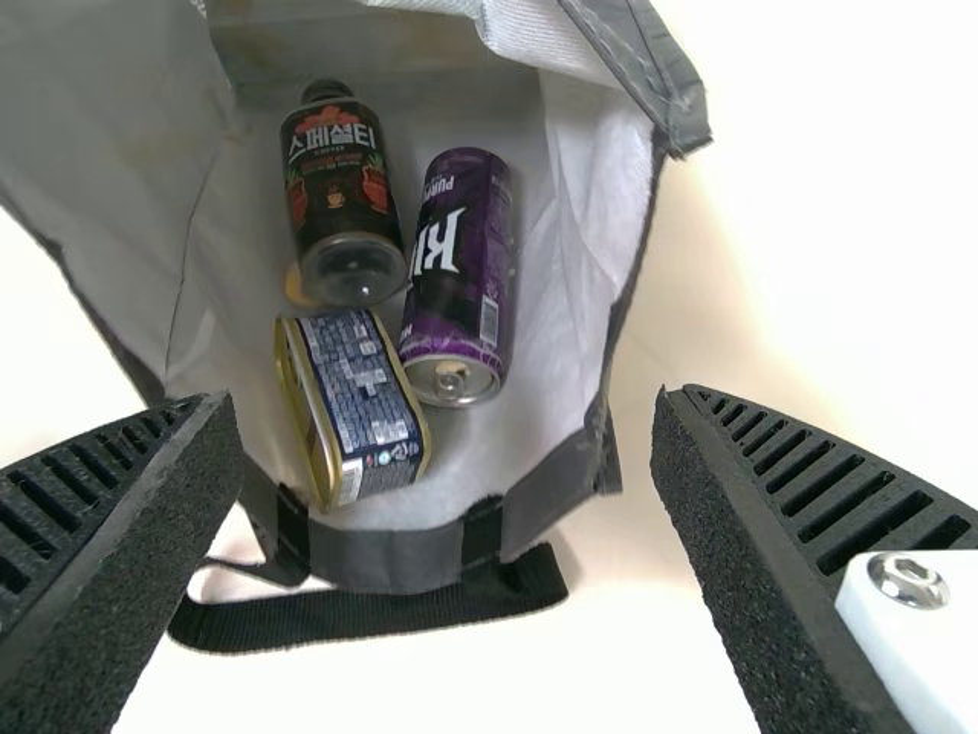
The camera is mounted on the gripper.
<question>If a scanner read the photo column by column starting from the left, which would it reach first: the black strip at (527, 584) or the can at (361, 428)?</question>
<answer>the can</answer>
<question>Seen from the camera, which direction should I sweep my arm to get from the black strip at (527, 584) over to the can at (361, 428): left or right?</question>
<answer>left</answer>
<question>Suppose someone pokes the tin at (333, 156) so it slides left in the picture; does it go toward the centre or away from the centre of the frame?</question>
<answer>away from the centre</answer>
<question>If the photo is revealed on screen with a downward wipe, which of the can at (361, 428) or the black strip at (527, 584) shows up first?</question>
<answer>the can</answer>
